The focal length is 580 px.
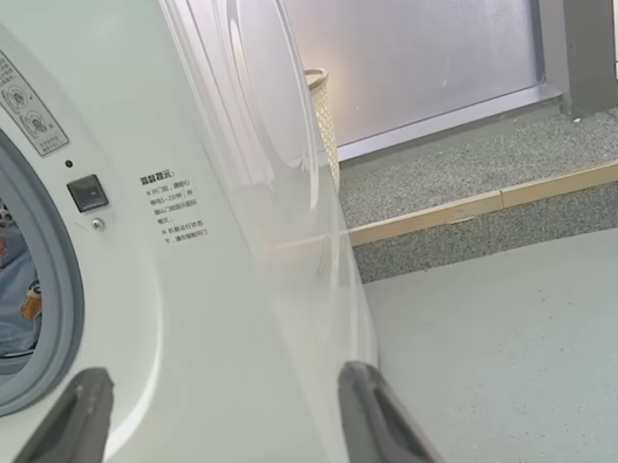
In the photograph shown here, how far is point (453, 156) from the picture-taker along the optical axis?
1.224 m

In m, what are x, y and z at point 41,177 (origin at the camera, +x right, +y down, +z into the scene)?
(-0.179, -0.037, 0.373)

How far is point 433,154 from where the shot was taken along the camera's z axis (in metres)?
1.262

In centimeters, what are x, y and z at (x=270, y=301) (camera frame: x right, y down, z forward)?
(-2.7, 4.8, 38.6)

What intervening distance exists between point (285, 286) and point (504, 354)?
52.6 cm

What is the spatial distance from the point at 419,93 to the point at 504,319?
59.2cm

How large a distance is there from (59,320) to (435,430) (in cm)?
51.5

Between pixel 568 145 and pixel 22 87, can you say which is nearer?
pixel 22 87

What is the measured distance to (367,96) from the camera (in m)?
1.325

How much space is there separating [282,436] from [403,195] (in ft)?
2.498

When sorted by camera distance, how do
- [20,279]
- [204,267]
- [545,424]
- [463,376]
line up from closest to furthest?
[204,267]
[20,279]
[545,424]
[463,376]

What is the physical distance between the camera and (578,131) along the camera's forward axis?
1170 millimetres

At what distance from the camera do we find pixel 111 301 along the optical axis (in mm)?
414

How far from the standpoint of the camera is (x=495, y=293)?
3.237 ft

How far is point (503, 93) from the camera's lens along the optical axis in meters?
1.325

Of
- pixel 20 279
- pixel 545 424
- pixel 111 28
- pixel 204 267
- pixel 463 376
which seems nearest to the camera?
pixel 111 28

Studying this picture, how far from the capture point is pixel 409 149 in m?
1.310

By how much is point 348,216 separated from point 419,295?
201mm

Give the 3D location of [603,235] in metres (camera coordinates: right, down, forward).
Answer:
(0.491, 0.011, 1.054)

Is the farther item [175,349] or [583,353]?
[583,353]

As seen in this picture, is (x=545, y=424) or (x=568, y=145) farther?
(x=568, y=145)

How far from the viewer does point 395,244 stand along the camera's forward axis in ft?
3.573

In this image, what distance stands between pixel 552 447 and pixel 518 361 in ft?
0.527
